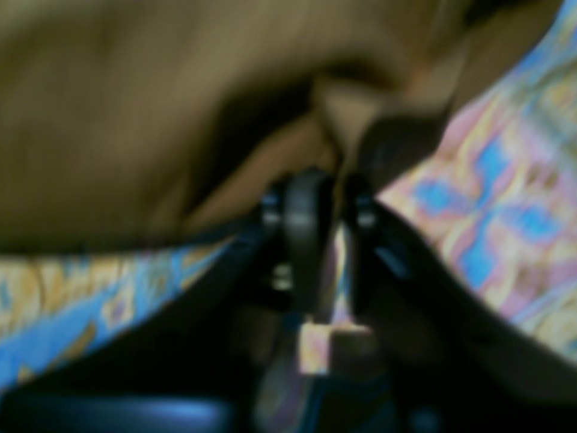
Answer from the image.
What's the camera depth reading for the table at (542, 210)?
Answer:
around 4.9 in
Please determine how far apart the surface at (539, 311) and the surface at (9, 352) are.
Answer:
around 7.5 in
Need depth of the surface at (485, 151) from the camera.
Answer:
around 5.2 in
Is the surface at (241, 252) located more distant from the camera compared to the surface at (539, 311)? Return a boolean.
Answer:
false
How distant is the table at (542, 210) from the surface at (83, 338)?
Answer:
around 7.1 in
How far away from the viewer does the surface at (565, 245) sit?
Answer:
around 4.7 in
I'd like the distance from the camera to the surface at (101, 266).
Answer:
around 5.0 in
What depth does the camera see the surface at (83, 338) at?
Answer:
around 4.9 in
